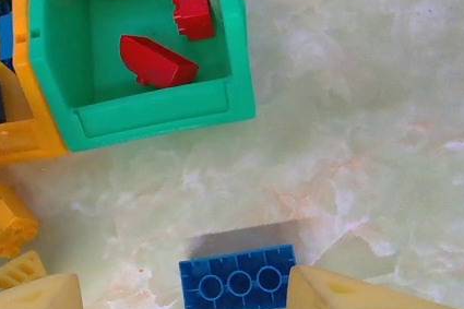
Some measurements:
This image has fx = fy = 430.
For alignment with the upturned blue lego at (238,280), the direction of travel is right.
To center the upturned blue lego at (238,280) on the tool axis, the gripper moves 33mm to the right and 105mm down.
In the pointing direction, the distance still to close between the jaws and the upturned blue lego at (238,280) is 108mm.
